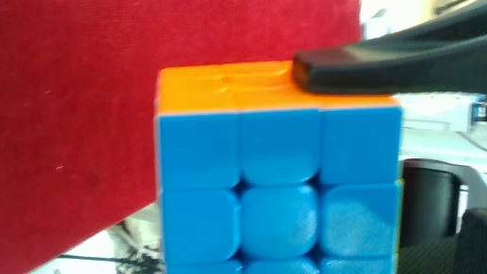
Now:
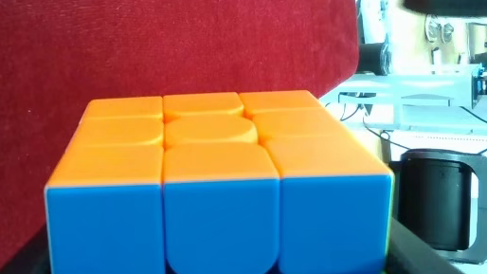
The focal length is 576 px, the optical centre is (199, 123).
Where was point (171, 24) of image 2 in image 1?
[185, 24]
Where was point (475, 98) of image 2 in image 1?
[472, 123]
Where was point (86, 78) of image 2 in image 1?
[103, 66]
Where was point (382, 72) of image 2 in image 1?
hidden
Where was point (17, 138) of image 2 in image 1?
[34, 117]
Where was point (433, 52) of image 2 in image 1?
hidden
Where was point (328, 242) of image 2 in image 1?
moved
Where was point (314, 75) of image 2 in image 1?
hidden
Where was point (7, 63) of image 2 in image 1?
[31, 45]
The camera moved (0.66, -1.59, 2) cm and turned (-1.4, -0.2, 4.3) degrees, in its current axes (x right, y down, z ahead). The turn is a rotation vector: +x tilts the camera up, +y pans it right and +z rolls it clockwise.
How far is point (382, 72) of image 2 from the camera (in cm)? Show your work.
Match in image 1: hidden, so can't triangulate
Depth by eye ≈ 116.6 cm
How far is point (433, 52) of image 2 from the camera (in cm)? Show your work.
Match in image 1: hidden, so can't triangulate
Depth by eye ≈ 384.1 cm
